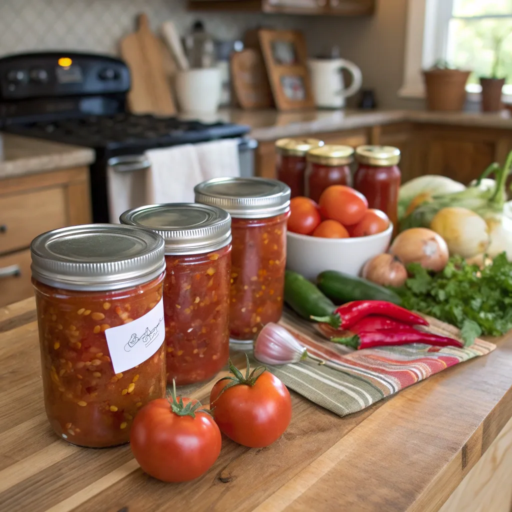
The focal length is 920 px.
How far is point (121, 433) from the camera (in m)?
0.67
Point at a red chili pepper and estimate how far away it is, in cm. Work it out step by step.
Pixel: (395, 339)
Edges: (331, 339), (463, 344)
Size in pixels = sqrt((463 - 331)^2 + (344 - 339)^2) = 132 px
True size ≈ 11.8 cm
Distance from the camera = focal length * true size / size in pixels = 920 * 11.8 / 132 = 82.2 cm
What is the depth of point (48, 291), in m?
0.64
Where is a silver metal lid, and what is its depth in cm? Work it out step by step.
Pixel: (97, 257)
Edges: (32, 258), (163, 255)
Size in pixels = sqrt((163 - 32)^2 + (258 - 255)^2) = 131 px
True size ≈ 9.1 cm
Distance from the camera = focal length * true size / size in pixels = 920 * 9.1 / 131 = 63.9 cm
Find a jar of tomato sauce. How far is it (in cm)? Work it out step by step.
Pixel: (99, 328)
Edges: (99, 224), (99, 447)
Size in pixels = 447 - 224 = 223 px
True size ≈ 15.6 cm
Distance from the camera = focal length * true size / size in pixels = 920 * 15.6 / 223 = 64.4 cm
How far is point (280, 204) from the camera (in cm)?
79.4
